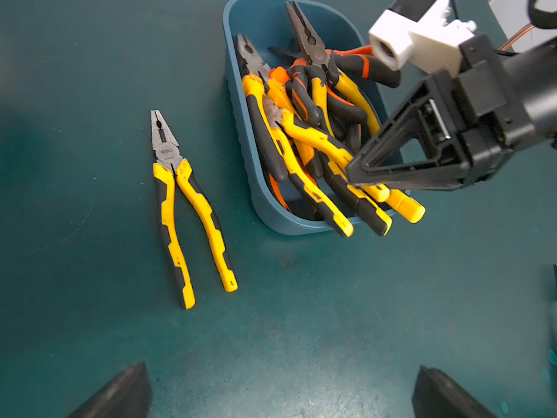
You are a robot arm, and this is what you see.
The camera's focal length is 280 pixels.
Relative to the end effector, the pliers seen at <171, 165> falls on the left.
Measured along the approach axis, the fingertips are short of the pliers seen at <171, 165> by nineteen centimetres.
